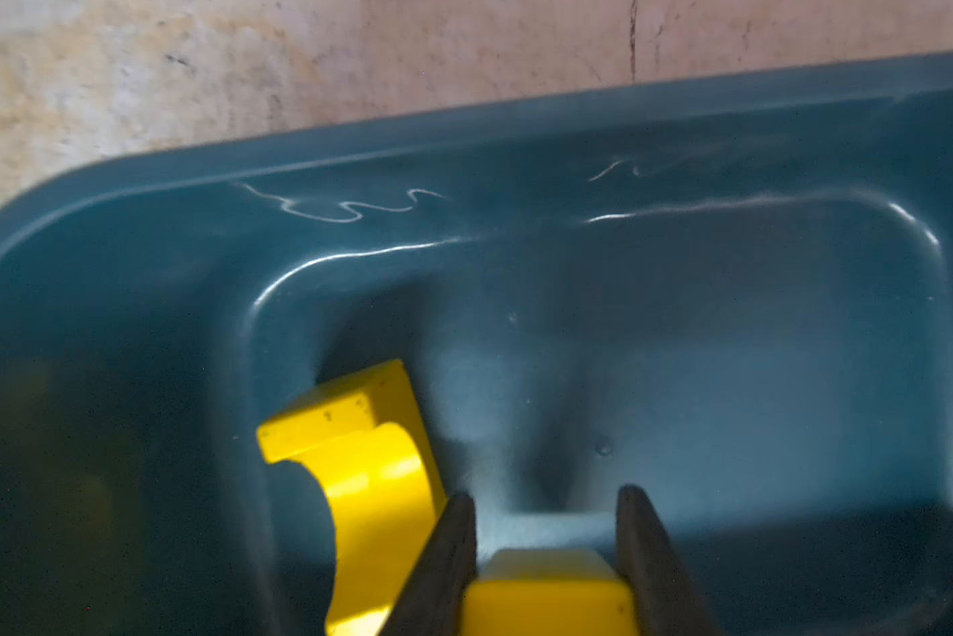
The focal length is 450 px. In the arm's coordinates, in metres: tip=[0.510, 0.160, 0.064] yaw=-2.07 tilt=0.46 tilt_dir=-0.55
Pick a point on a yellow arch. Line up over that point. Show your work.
Yellow arch: at (367, 482)
Spot straight below the gripper: (544, 530)
Gap right in the picture ≈ -0.044 m
Gap up in the picture ≈ 0.001 m
Picture right, in the arm's axes = (cos(yaw), sin(yaw)) = (cos(-2.07), sin(-2.07)) = (-0.479, -0.878)
Picture up, in the arm's axes = (-sin(yaw), cos(yaw)) = (0.878, -0.479)
Move = gap right * picture right + gap up * picture up = -0.044 * (-0.479, -0.878) + 0.001 * (0.878, -0.479) = (0.022, 0.038) m
Goal = tip + move = (0.510, 0.160) + (0.022, 0.038) = (0.532, 0.198) m
Length of the move = sqrt(0.022^2 + 0.038^2) = 0.044 m
Lined up before moving (within 0.02 m)? 0.044 >= 0.02, so no
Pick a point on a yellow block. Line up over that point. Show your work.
Yellow block: at (546, 623)
Spot straight below the gripper: (544, 530)
Gap right in the picture ≈ 0.000 m
Gap up in the picture ≈ -0.002 m
Picture right, in the arm's axes = (cos(yaw), sin(yaw)) = (cos(-2.07), sin(-2.07)) = (-0.479, -0.878)
Picture up, in the arm's axes = (-sin(yaw), cos(yaw)) = (0.878, -0.479)
Move = gap right * picture right + gap up * picture up = 0.000 * (-0.479, -0.878) + (-0.002) * (0.878, -0.479) = (-0.002, 0.001) m
Goal = tip + move = (0.510, 0.160) + (-0.002, 0.001) = (0.508, 0.161) m
Length of the move = sqrt((-0.002)^2 + 0.001^2) = 0.002 m
Lined up before moving (within 0.02 m)? 0.002 < 0.02, so yes
